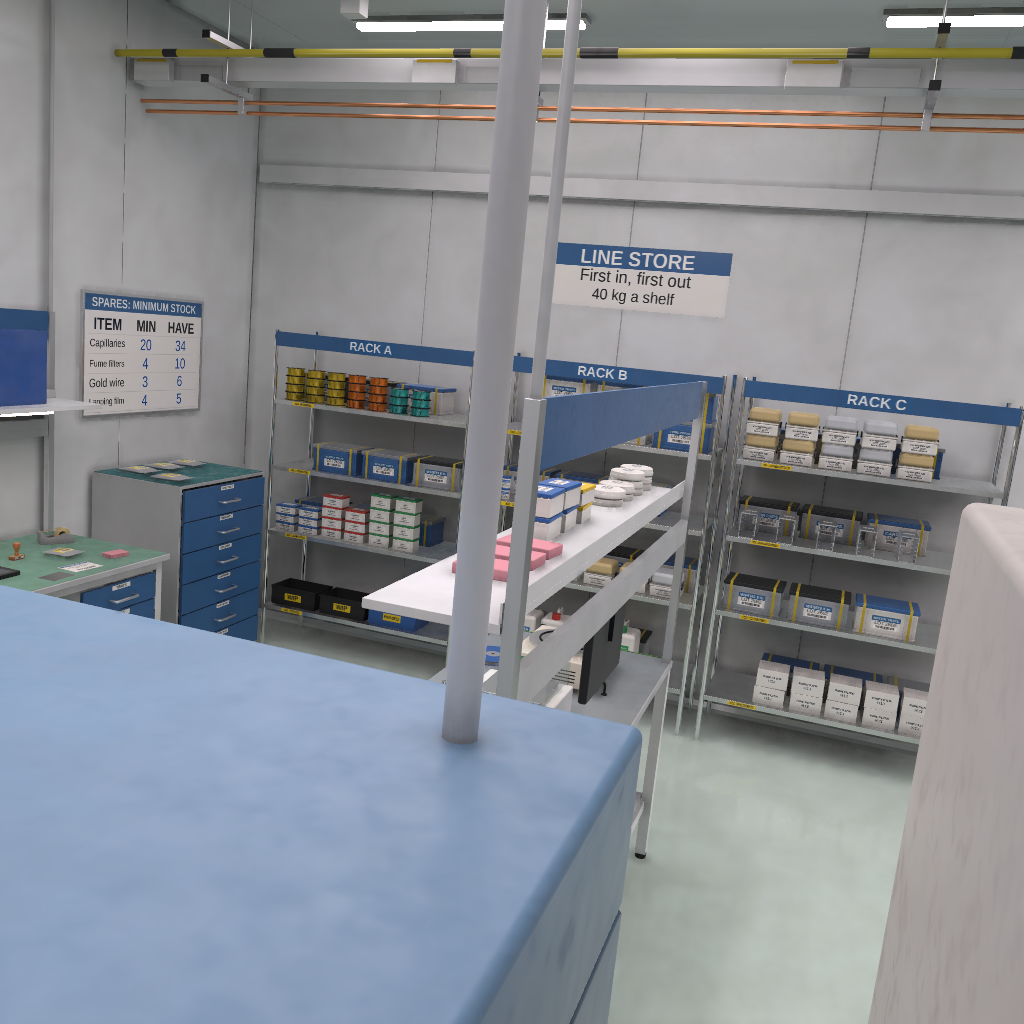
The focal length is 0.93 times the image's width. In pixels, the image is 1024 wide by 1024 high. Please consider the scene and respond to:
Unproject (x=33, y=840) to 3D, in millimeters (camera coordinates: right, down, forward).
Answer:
(-261, 179, 527)

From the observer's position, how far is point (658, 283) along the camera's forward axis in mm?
5140

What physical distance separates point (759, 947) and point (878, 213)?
3.433 metres

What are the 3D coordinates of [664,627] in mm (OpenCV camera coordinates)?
(855, 647, 5401)

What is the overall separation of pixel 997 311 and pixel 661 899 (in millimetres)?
3179

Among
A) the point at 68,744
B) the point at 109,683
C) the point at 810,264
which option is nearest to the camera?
the point at 68,744

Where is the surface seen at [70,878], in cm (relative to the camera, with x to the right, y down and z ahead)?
(-22.7, 18.9, 49.6)

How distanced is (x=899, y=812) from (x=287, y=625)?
3691mm

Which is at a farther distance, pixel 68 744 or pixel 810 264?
pixel 810 264

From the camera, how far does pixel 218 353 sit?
5758 millimetres

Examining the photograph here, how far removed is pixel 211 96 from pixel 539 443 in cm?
464.2

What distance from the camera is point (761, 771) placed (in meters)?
4.643

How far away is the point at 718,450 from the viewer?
498.3 centimetres

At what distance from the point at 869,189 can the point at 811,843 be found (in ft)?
10.157

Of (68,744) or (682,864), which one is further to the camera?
(682,864)

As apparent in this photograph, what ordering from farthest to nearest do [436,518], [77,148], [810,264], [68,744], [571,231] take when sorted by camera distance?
[436,518] > [571,231] > [810,264] > [77,148] > [68,744]

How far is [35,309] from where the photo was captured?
174.77 inches

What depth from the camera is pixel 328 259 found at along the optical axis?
5.770 m

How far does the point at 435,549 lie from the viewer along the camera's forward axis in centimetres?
551.3

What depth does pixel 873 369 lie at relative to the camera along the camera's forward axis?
485.0 centimetres

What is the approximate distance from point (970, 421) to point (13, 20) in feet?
14.775

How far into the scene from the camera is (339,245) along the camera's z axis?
573.3 cm

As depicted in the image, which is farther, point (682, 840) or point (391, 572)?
point (391, 572)
